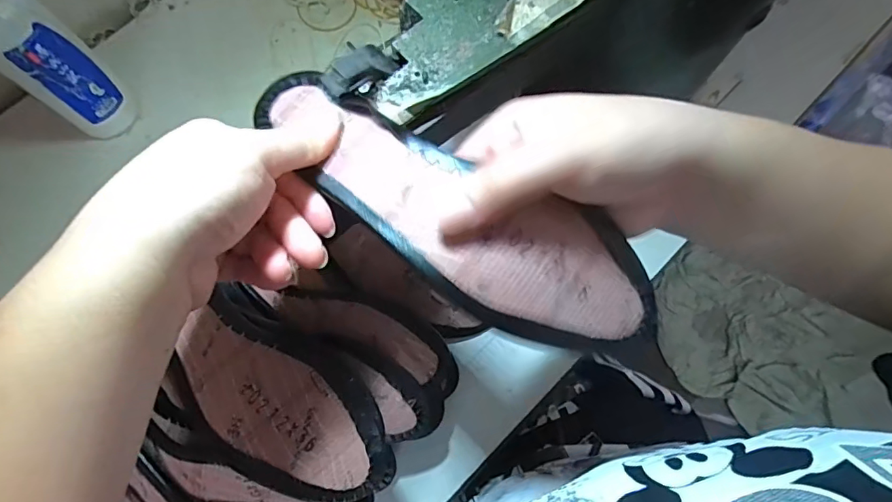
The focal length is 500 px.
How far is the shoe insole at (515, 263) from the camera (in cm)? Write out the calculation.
Opposite edges: (255, 122), (652, 316)
True span ~ 21.5 cm
Span in the image = sqrt((652 - 255)**2 + (316 - 122)**2) = 442 px
Distance = focal length * true span / span in the image = 500 * 21.5 / 442 = 24.3 cm
